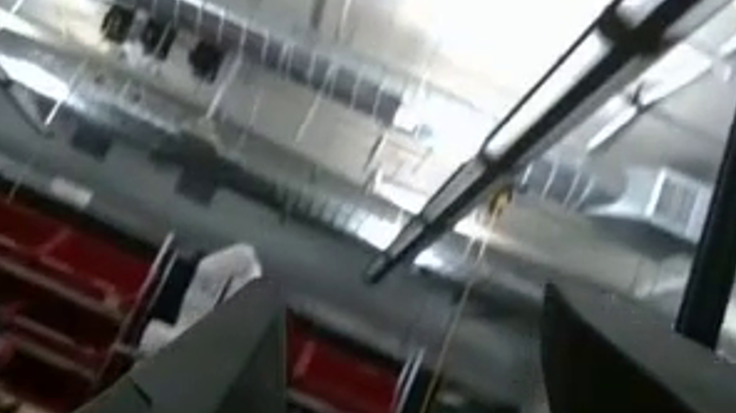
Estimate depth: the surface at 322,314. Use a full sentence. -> The image puts the surface at 322,314 at a depth of 5.01 meters.
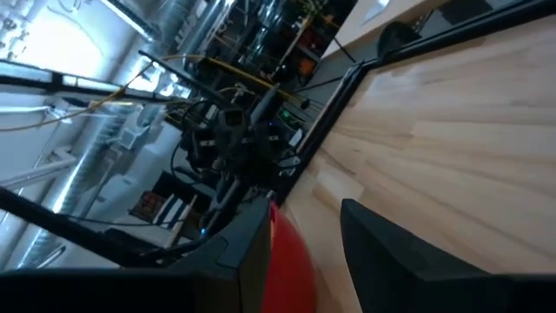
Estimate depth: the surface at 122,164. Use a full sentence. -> The image puts the surface at 122,164 at a depth of 4.36 meters.
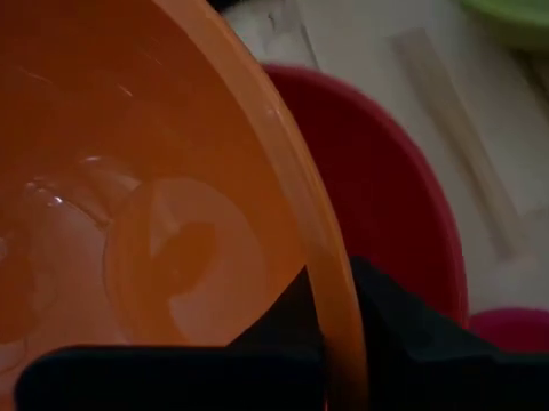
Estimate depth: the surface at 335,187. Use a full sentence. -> The image puts the surface at 335,187 at a depth of 0.20 meters.
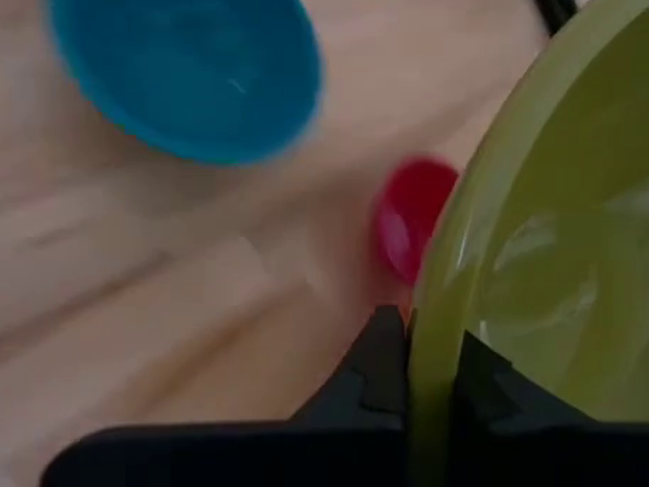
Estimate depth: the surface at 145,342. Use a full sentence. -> The image puts the surface at 145,342 at a depth of 0.29 meters.
